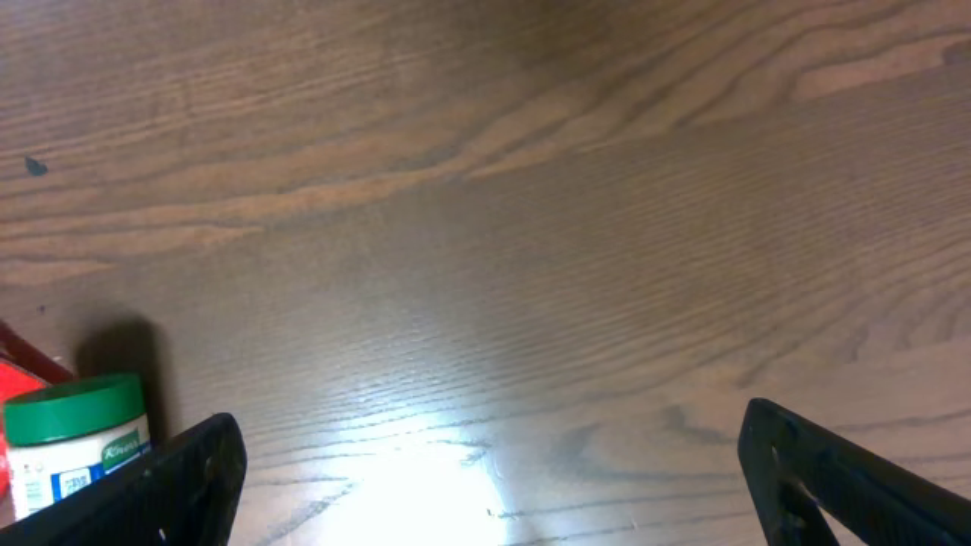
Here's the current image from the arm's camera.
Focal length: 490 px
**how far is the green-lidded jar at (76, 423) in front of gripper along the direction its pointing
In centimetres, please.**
14.1 cm

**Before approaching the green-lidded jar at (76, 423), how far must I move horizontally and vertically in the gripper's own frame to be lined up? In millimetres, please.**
left by 229 mm, then down by 122 mm

